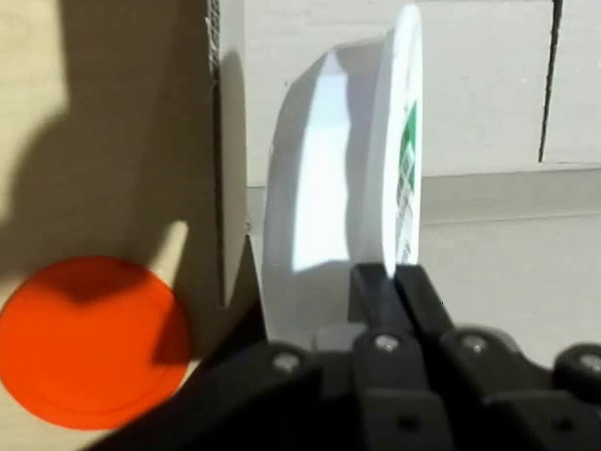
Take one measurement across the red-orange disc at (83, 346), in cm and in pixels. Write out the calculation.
Actual size ≈ 15.6 cm
Edge pixels: (8, 391), (172, 293)
Apparent size = √((172 − 8)² + (391 − 293)²) = 191 px
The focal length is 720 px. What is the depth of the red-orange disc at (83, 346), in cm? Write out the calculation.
Depth = focal length × actual size / apparent size = 720 × 15.6 / 191 = 58.8 cm
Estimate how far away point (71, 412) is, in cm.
59.2
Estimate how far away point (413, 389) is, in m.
0.110
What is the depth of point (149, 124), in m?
0.529
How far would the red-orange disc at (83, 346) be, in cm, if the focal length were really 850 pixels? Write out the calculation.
Depth = focal length × actual size / apparent size = 850 × 15.6 / 191 = 69.4 cm
